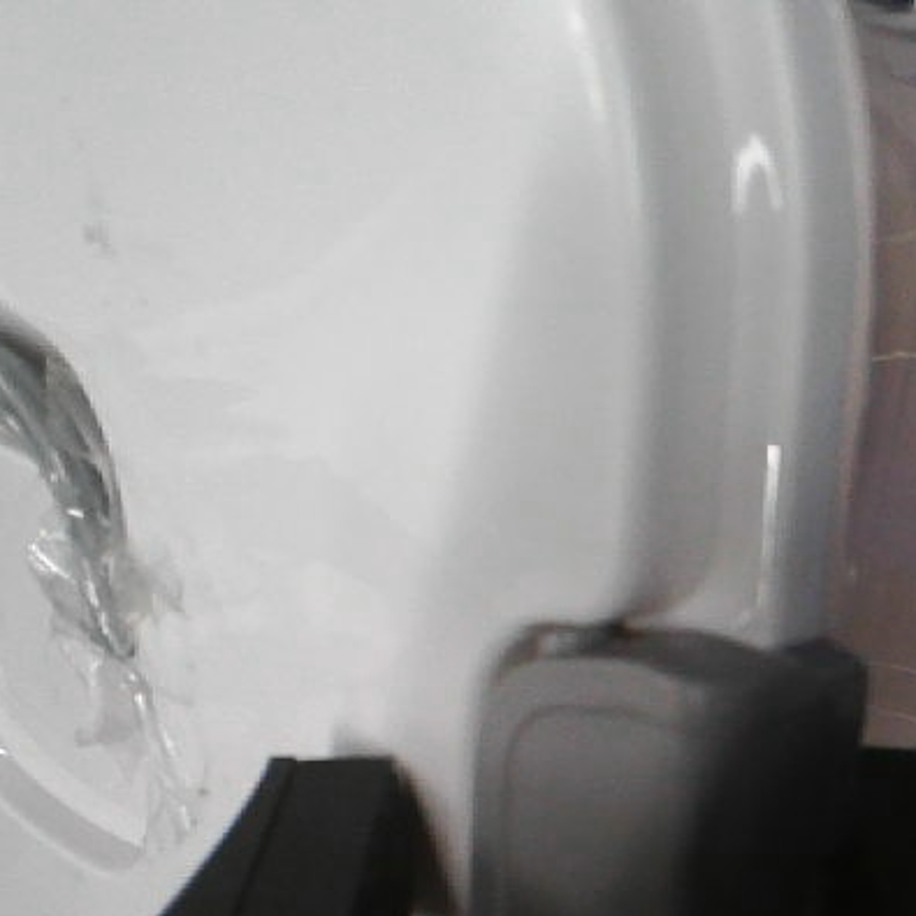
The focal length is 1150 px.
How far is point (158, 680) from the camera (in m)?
0.15
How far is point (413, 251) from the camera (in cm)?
9.9
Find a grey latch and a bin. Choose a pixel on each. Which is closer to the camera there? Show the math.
Grey latch: at (641, 812), depth ≈ 8.5 cm
Bin: at (270, 279), depth ≈ 11.1 cm
Compare the depths: 8.5 < 11.1
Closer: grey latch
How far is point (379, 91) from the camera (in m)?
0.10
